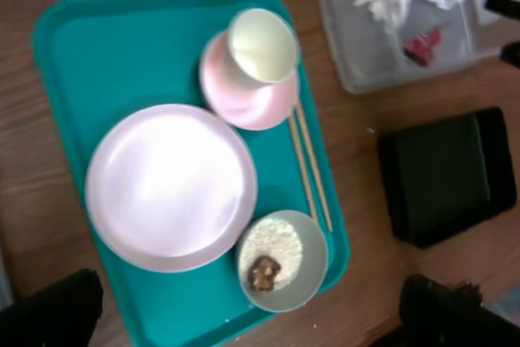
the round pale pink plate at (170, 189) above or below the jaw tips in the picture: above
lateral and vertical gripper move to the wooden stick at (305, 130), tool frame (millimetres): 74 right / 65 down
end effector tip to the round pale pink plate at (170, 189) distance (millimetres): 282
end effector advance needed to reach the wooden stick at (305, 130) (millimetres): 347
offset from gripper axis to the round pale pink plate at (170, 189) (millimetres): 93 left / 102 down
